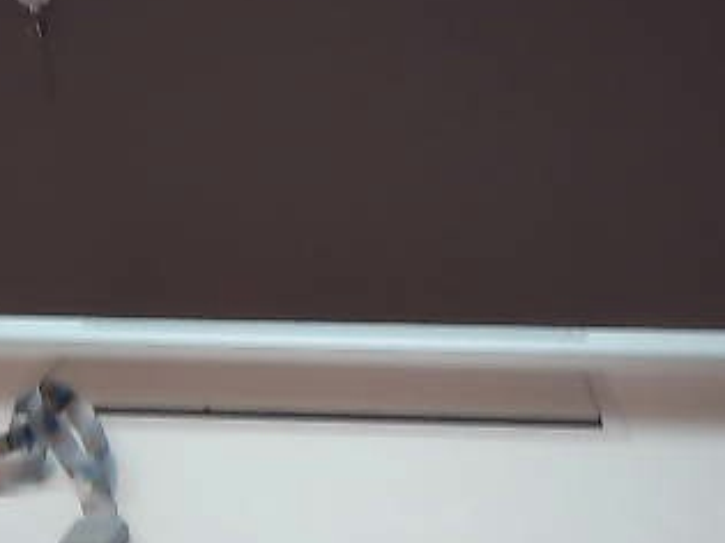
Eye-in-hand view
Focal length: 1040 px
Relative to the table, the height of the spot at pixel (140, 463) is 0.000 metres.
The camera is 0.261 metres above the table.
